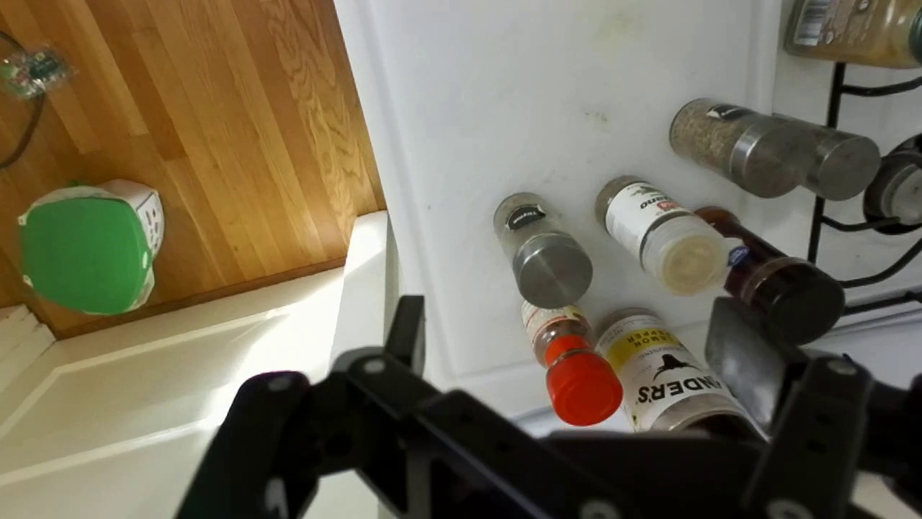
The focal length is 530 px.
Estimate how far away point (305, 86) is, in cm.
122.3
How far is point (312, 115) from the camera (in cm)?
125.3
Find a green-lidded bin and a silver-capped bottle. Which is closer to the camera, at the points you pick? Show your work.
Green-lidded bin: pixel (83, 249), depth ≈ 111.5 cm
Silver-capped bottle: pixel (541, 249), depth ≈ 30.4 cm
Compare the depths: 30.4 < 111.5
Closer to the camera: silver-capped bottle
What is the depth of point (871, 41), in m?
0.326
